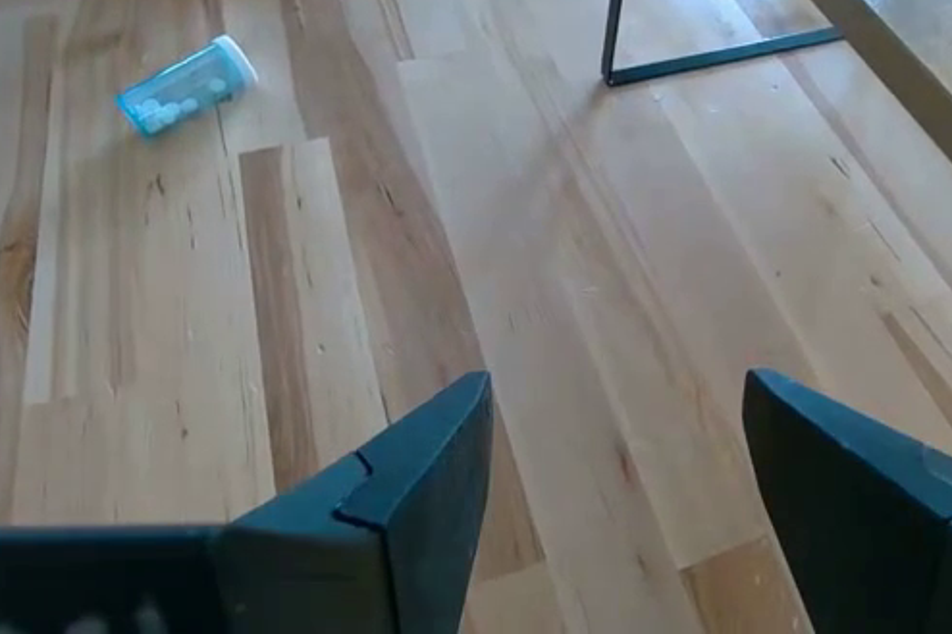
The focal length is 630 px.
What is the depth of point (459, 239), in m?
0.292
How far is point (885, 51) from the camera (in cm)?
16.5
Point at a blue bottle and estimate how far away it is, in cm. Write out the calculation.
Location: (182, 83)
Edges: (130, 120), (244, 56)
Apparent span = sqrt((244 - 130)^2 + (120 - 56)^2) = 131 px
True span: about 6.3 cm
Distance from the camera = focal length * true span / apparent span = 630 * 6.3 / 131 = 30.3 cm
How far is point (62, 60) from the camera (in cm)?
33.4
